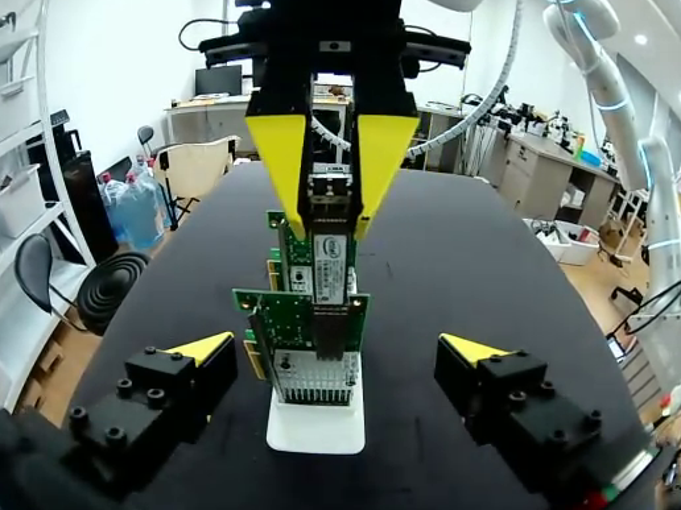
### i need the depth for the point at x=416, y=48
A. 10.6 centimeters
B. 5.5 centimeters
A

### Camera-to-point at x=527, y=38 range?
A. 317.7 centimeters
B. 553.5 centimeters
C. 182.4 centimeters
C

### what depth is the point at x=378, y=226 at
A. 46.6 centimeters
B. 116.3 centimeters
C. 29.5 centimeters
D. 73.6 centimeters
A

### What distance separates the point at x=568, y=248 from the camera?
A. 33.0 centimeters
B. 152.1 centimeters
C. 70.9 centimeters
B

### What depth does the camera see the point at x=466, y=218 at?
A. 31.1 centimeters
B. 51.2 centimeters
B

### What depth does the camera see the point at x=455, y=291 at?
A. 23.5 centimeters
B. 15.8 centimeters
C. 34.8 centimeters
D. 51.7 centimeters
C

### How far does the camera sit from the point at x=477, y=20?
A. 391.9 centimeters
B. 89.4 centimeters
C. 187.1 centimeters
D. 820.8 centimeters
C

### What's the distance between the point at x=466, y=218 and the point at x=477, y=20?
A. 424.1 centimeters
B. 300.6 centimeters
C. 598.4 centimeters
B

